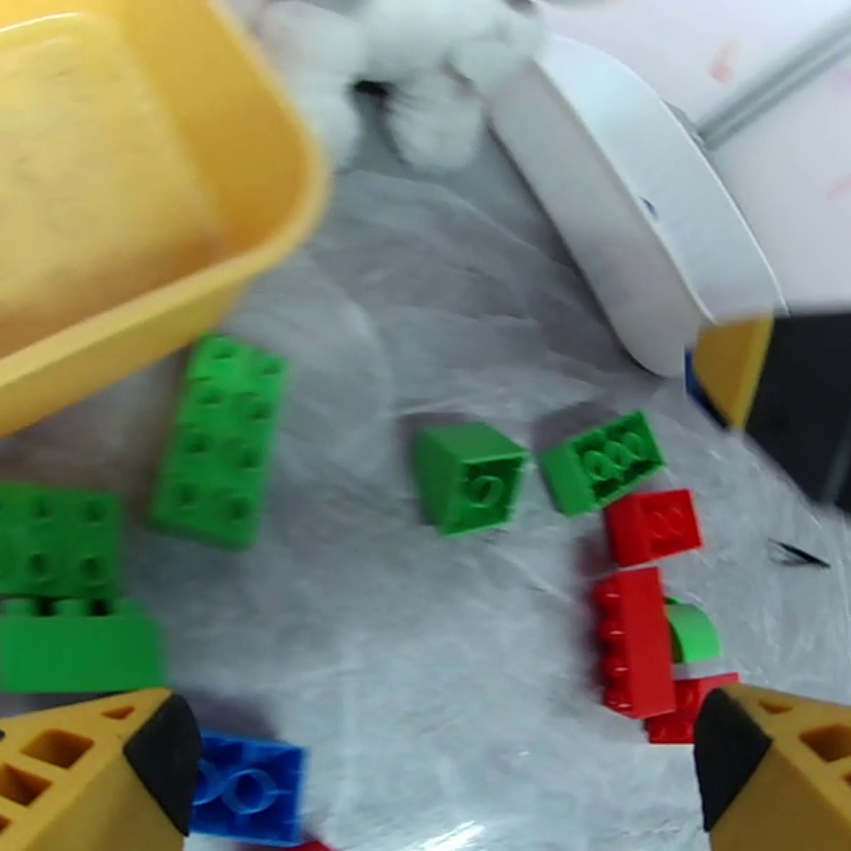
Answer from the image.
The side of the image the loose blue brick at (x=249, y=787) must move toward to reach the small green cube at (x=466, y=479) is the right.
Toward the small green cube at (x=466, y=479), the loose blue brick at (x=249, y=787) must move in the image in this vertical direction: up.
toward the small green cube at (x=466, y=479), the camera-relative depth direction for the loose blue brick at (x=249, y=787): farther
